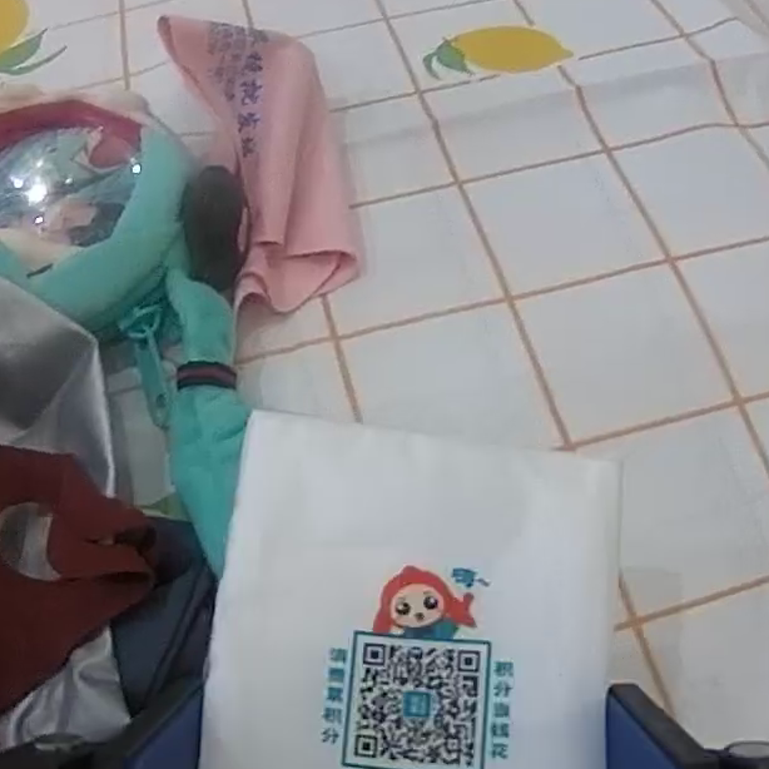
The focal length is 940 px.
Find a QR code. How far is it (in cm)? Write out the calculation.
Pixel: (420, 695)
Endpoints: (351, 699), (482, 709)
Size in pixels = √((482 - 351)² + (709 - 699)²) = 131 px
Actual size ≈ 1.9 cm
Distance from the camera = focal length · actual size / size in pixels = 940 · 1.9 / 131 = 13.6 cm
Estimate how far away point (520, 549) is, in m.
0.144
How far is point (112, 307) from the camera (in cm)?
23.3
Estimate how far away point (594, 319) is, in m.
0.256
